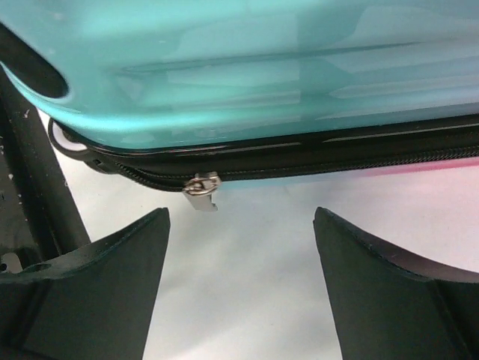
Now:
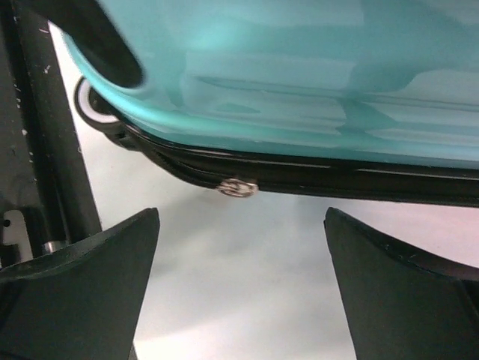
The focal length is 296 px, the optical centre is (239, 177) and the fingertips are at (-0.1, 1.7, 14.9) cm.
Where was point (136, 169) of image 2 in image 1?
[122, 192]
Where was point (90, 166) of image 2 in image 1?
[79, 199]
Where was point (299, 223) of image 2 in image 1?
[293, 218]
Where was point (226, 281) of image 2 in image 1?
[232, 287]
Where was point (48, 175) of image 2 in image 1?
[39, 214]
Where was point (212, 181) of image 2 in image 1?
[179, 184]
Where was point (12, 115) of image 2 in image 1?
out of view
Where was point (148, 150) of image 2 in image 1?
[113, 164]
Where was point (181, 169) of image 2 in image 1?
[146, 177]
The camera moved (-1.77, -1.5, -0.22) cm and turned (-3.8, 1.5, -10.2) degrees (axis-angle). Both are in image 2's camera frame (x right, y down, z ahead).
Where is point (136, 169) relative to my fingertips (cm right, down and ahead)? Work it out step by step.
Same point in image 1: (122, 192)
Lens distortion: small
Without the rotation = (122, 192) rotated by (3.8, -1.5, 10.2) degrees = (114, 151)
Disparity in x = 114 - 136 = -22 px
Pixels from centre = 114 - 239 = -125 px
Depth = (focal length * move right - pixels from centre * move ahead) / disparity = (296 * (-1.77) - (-125) * (-0.22)) / (-22) = (-523.92 - 27.5) / (-22) = -551.42 / (-22) = 25.1 cm
Right of the camera = (x - centre x) * depth / focal length = (136 - 239) * 25.1 / 296 = -8.7 cm
Down from the camera = (y - centre y) * depth / focal length = (169 - 177) * 25.1 / 296 = -0.7 cm
From the fingertips = (right, down, depth) - fingertips = (-8.7, -0.7, 25.1) - (-0.1, 1.7, 14.9) = (-8.6, -2.4, 10.2) cm
Is that point where the fingertips would close? no
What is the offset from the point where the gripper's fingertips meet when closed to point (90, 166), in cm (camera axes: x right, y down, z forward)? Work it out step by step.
Same point in image 1: (79, 199)
Lens distortion: small
Without the rotation = (79, 199) rotated by (3.8, -1.5, 10.2) degrees = (69, 150)
Disparity in x = 69 - 90 = -21 px
Pixels from centre = 69 - 239 = -170 px
Depth = (focal length * move right - pixels from centre * move ahead) / disparity = (296 * (-1.77) - (-170) * (-0.22)) / (-21) = (-523.92 - 37.4) / (-21) = -561.32 / (-21) = 26.7 cm
Right of the camera = (x - centre x) * depth / focal length = (90 - 239) * 26.7 / 296 = -13.4 cm
Down from the camera = (y - centre y) * depth / focal length = (166 - 177) * 26.7 / 296 = -1.0 cm
From the fingertips = (right, down, depth) - fingertips = (-13.4, -1.0, 26.7) - (-0.1, 1.7, 14.9) = (-13.3, -2.7, 11.8) cm
Is that point where the fingertips would close? no
